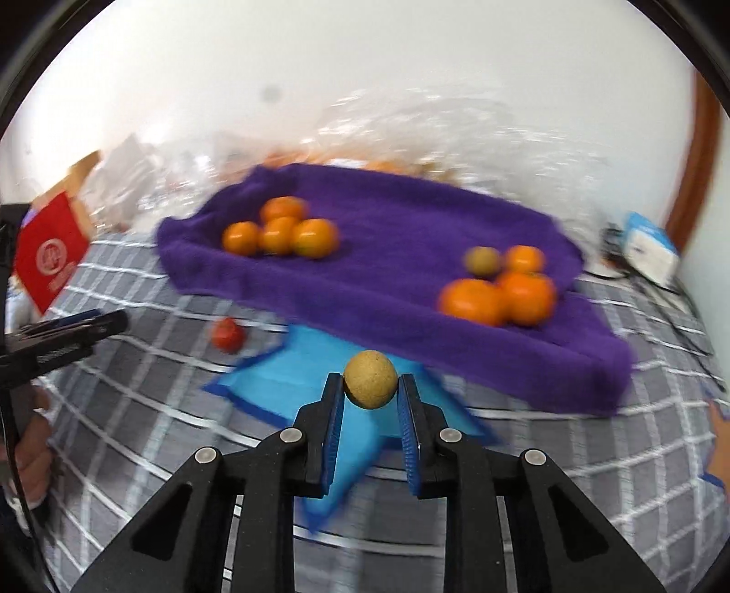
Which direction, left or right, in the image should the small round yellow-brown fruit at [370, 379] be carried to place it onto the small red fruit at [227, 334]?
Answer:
Left
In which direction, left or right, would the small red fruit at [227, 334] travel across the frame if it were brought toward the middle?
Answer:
Right
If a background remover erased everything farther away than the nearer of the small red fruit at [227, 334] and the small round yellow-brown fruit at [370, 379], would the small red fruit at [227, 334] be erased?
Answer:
Yes
